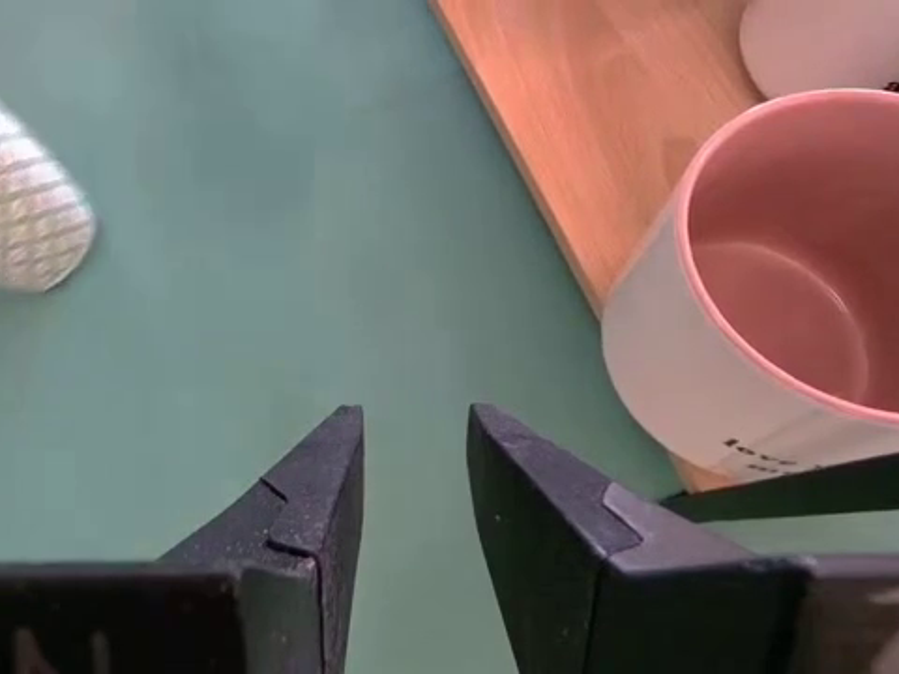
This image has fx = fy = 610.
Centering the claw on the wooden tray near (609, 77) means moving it 0.105 m to the right and 0.070 m up.
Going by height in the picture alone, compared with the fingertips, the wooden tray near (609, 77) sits higher.
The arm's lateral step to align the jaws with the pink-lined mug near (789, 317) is 0.145 m to the right.
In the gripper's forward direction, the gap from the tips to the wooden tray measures 0.226 m.
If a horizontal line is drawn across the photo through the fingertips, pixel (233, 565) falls below it.
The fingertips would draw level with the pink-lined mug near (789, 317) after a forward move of 0.118 m.
